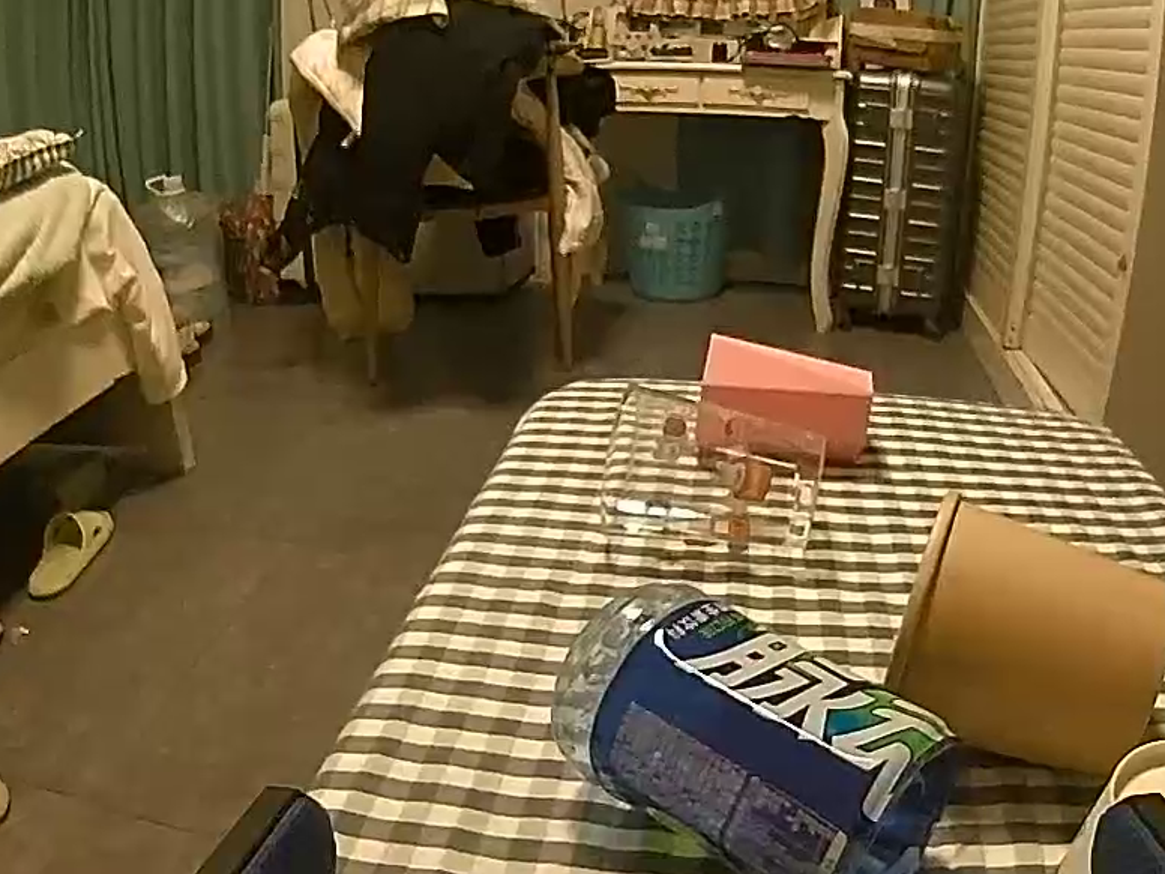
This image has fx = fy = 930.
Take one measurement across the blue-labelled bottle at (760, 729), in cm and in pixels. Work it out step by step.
Actual size: about 6.1 cm
Edge pixels: (701, 842), (804, 649)
Size in the image = sqrt((804 - 701)^2 + (842 - 649)^2) = 219 px
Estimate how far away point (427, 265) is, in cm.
237.8
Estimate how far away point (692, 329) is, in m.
2.379
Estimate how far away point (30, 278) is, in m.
1.026
